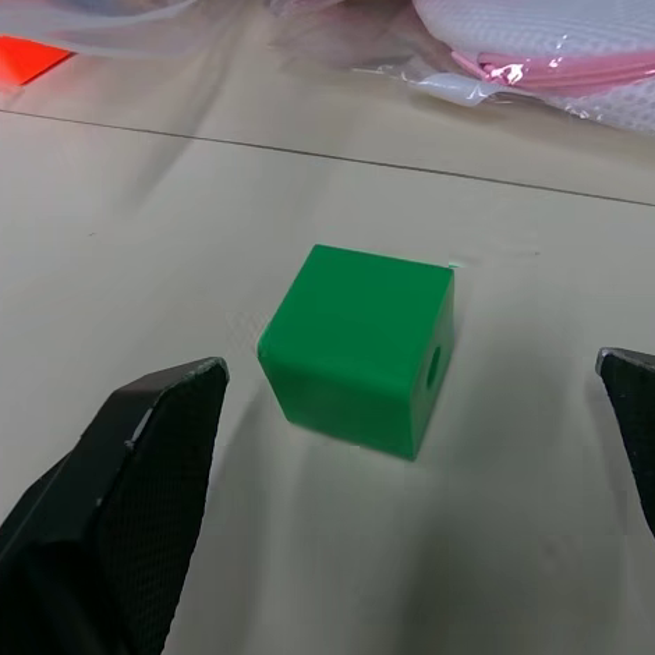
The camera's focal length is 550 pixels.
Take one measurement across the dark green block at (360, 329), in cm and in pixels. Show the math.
Actual span ~ 3.8 cm
Endpoints: (329, 435), (383, 255)
Span in the image = sqrt((383 - 329)**2 + (435 - 255)**2) = 188 px
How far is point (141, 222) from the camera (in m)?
0.169
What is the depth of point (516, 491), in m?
0.104
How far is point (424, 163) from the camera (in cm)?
17.1
